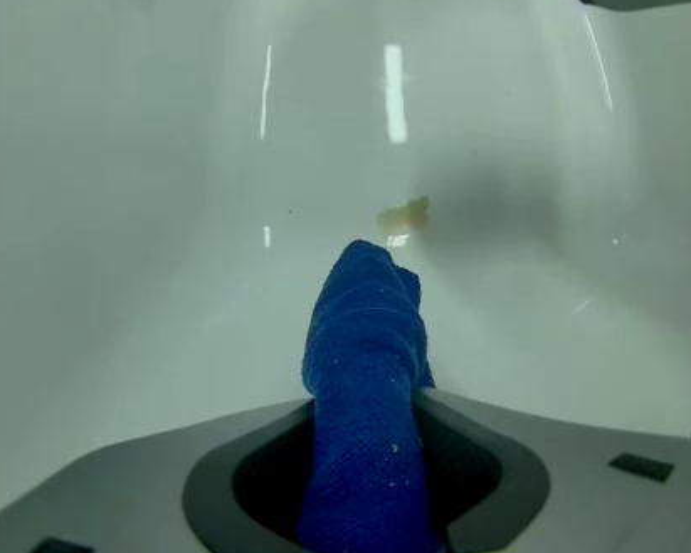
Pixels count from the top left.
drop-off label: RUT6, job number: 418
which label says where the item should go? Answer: RUT6
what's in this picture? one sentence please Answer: a gripper is holding a folded blue cloth over a shiny white surface that has a small yellowish-brown smear on it.
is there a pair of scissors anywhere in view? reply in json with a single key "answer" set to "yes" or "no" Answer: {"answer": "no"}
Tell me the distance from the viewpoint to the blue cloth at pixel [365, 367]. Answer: Around 9.3 centimeters.
